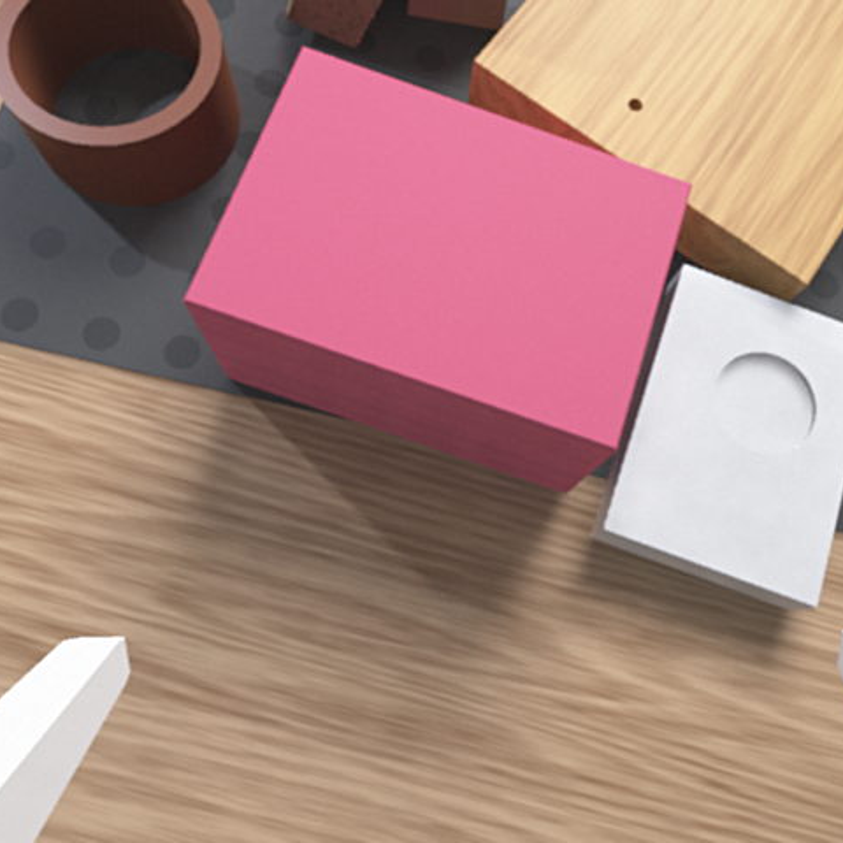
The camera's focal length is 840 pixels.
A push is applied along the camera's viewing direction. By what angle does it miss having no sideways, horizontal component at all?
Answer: 15 degrees
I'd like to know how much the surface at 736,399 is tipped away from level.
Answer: 0 degrees
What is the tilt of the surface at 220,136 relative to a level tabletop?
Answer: 90 degrees
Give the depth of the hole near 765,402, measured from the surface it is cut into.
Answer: 0.4 cm
